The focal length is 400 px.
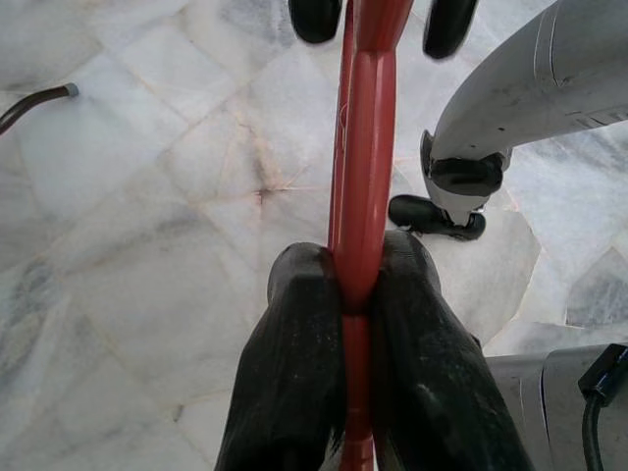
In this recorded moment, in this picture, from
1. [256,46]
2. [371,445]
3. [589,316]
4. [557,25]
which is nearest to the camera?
[371,445]

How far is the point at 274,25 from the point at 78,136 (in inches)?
19.73

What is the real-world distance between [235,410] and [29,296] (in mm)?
974

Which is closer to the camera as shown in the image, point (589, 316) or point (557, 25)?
point (557, 25)

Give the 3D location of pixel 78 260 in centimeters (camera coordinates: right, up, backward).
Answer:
(-50.2, -5.3, -83.1)

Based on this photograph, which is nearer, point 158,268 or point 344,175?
point 344,175

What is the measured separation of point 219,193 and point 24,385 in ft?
1.801

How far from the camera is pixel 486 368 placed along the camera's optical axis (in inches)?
2.46

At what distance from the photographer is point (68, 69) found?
2.994 feet

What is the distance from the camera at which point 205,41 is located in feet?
2.919

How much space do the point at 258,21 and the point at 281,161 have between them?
33.8 centimetres

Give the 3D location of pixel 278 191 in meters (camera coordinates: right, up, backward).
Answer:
(-0.080, 0.088, -0.811)

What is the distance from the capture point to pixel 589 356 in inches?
9.18

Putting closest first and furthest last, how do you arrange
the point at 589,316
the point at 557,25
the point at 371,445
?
the point at 371,445 < the point at 557,25 < the point at 589,316

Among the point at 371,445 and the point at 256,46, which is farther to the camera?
the point at 256,46

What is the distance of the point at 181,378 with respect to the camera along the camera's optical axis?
0.768 m

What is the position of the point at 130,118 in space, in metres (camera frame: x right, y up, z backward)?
(-0.412, 0.259, -0.876)

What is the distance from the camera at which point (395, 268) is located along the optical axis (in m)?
0.074

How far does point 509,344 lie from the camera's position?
741mm

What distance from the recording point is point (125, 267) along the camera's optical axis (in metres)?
0.816

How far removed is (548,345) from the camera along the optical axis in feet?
2.425

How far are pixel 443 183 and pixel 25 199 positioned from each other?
891 mm

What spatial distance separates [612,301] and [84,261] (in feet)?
3.445
